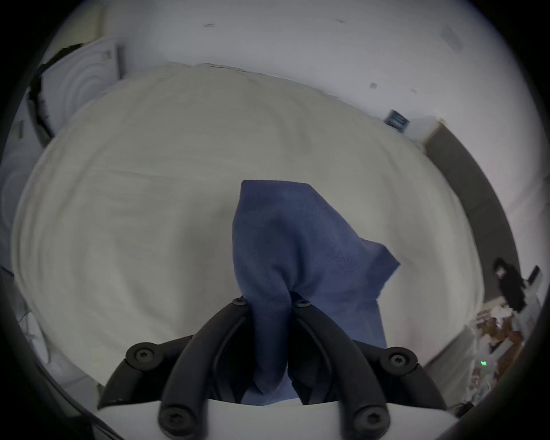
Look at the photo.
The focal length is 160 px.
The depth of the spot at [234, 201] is 8.3 in.
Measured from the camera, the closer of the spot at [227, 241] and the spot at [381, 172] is the spot at [227, 241].
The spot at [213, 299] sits 6.0 in from the camera.
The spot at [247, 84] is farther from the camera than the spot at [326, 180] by 6.5 in.
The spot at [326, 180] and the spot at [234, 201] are 6.3 in apart.
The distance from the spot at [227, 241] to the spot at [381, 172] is 15.6 in.
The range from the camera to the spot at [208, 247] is 6.9 in.
